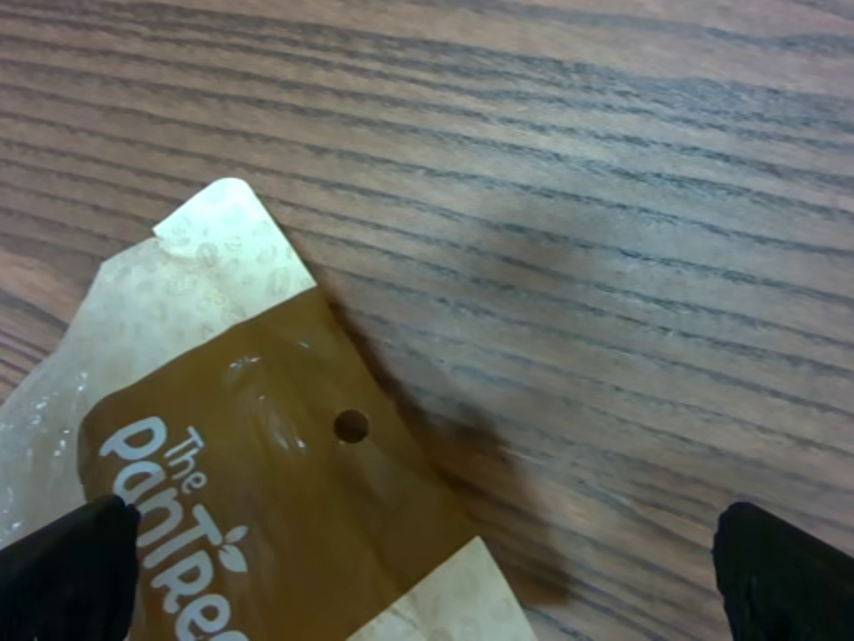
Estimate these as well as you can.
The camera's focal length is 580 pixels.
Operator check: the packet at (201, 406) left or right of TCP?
Left, no doubt.
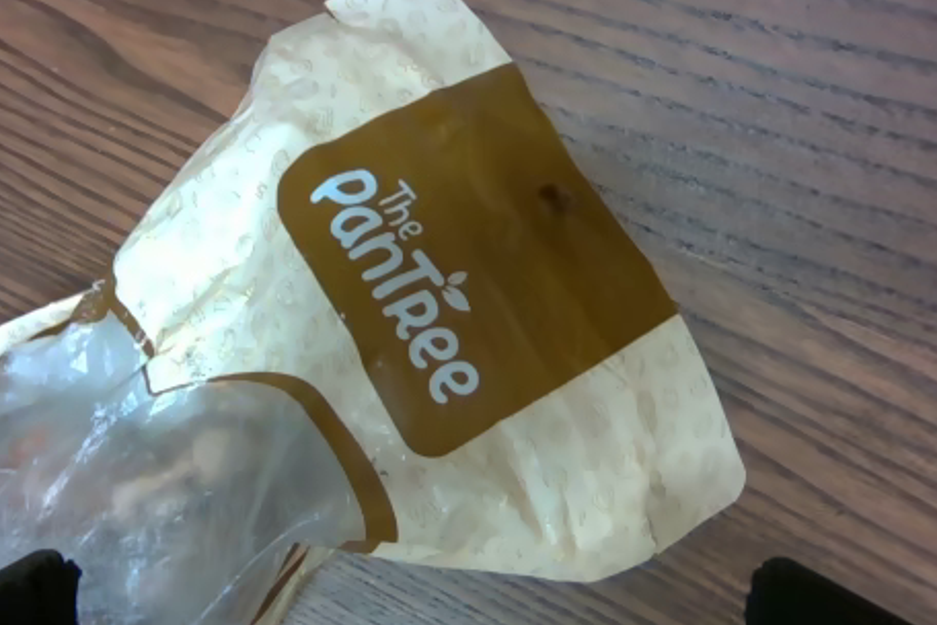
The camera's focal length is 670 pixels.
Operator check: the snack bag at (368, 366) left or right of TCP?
Left, no doubt.
